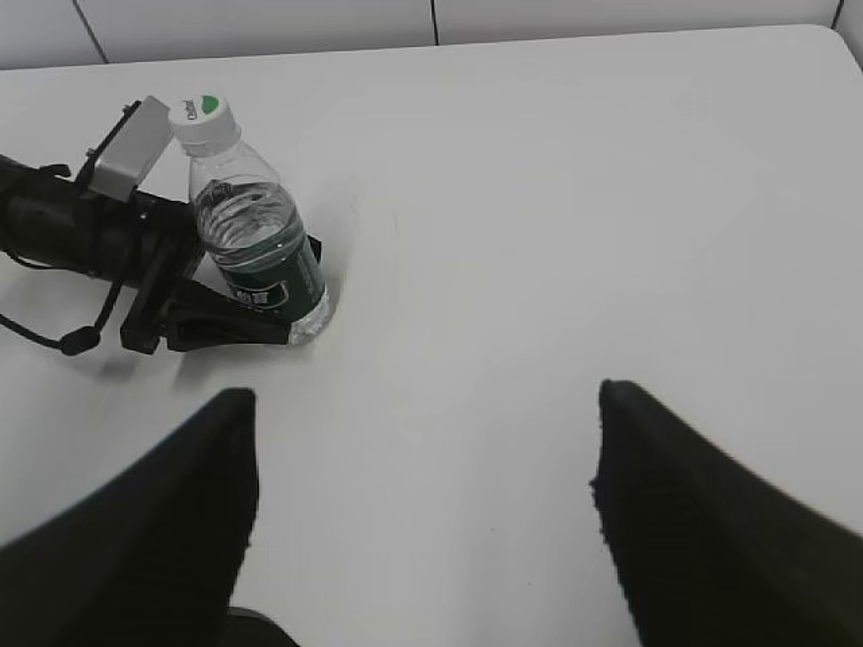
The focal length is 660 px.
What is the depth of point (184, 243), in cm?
41.2
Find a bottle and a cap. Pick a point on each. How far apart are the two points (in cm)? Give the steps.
Bottle: pixel (250, 225), depth ≈ 38.2 cm
Cap: pixel (205, 127), depth ≈ 33.8 cm
Gap across the image ≈ 4.6 cm
Depth gap = 38.2 - 33.8 = 4.4 cm
Total distance = √(gap across the image² + depth gap²) = √(4.6² + 4.4²) = 6.4 cm
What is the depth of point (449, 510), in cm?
36.8
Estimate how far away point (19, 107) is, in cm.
71.8
